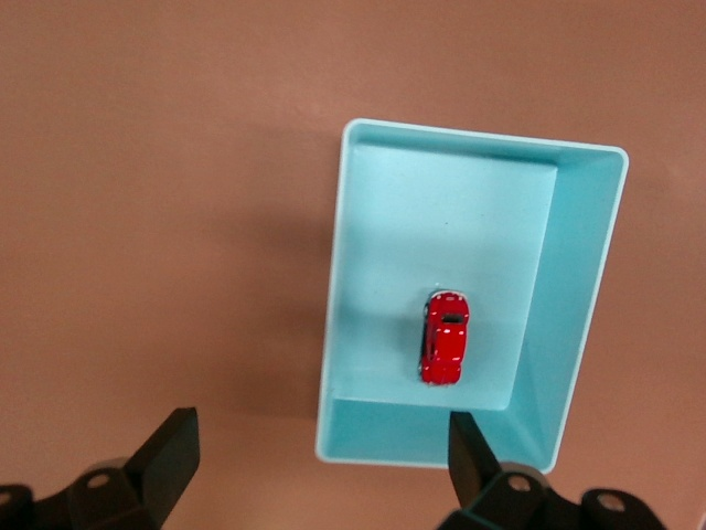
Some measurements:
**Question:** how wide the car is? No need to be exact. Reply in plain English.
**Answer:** The car: about 44 millimeters.

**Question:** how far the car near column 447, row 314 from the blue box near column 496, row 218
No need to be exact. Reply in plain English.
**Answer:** approx 119 millimeters

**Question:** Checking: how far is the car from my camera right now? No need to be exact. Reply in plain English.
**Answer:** 446 millimeters from the camera.

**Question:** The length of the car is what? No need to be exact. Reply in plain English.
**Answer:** Roughly 101 millimeters at its longest.

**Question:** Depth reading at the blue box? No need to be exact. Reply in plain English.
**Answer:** About 464 millimeters.

